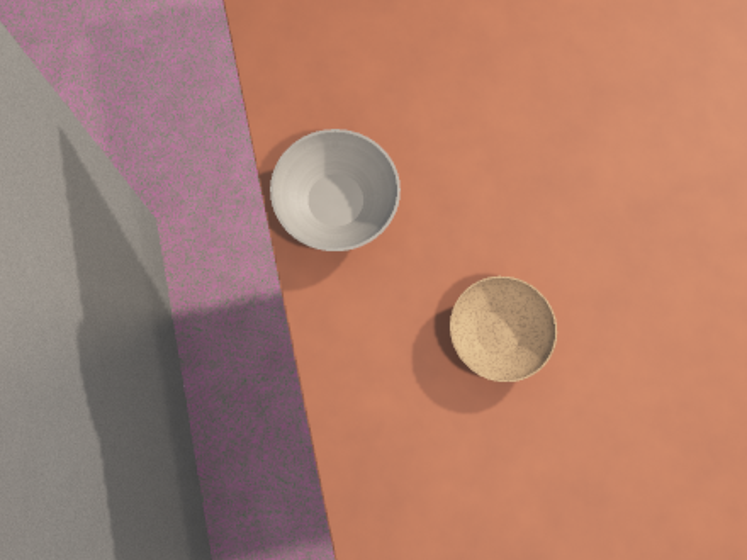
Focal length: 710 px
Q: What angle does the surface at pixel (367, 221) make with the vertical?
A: around 51°
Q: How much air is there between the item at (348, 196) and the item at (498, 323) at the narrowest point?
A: around 111 mm
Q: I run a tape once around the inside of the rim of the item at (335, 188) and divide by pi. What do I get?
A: around 140 mm
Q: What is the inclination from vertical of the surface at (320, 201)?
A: around 90°
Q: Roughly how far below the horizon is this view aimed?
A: around 76°
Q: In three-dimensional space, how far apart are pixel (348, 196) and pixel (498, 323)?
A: around 229 mm
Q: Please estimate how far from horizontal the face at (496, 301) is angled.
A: around 30°
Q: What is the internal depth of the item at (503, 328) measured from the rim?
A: around 27 mm
